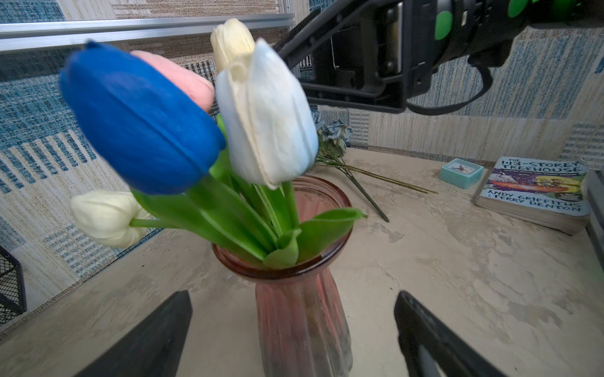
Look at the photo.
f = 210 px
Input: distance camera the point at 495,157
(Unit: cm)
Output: 54.6cm
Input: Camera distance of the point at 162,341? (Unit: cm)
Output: 7.3cm
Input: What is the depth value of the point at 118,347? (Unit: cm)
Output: 6.2cm
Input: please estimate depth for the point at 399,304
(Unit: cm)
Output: 9.4cm
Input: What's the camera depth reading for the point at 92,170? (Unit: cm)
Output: 42.6cm
